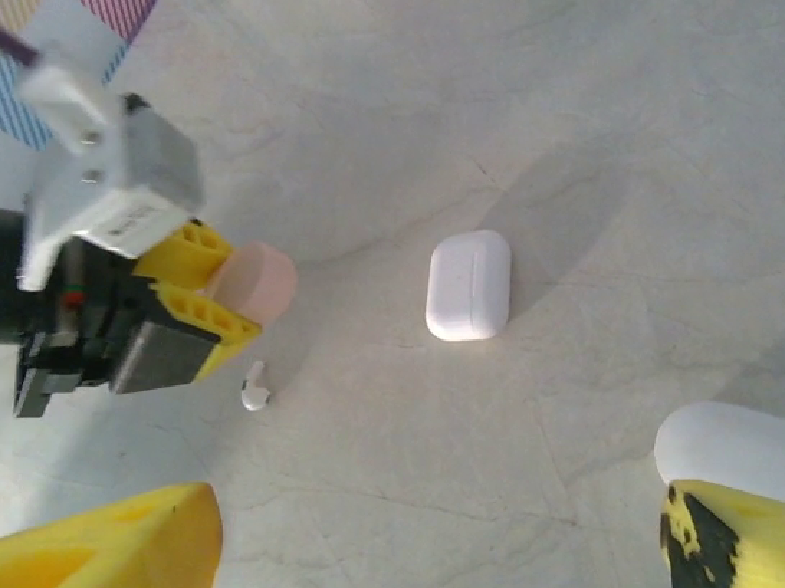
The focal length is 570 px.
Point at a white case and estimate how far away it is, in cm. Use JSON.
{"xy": [469, 285], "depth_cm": 28.7}
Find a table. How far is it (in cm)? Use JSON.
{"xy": [624, 124], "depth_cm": 30.6}
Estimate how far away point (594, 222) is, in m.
0.293
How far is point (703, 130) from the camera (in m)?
0.284
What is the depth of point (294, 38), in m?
0.492
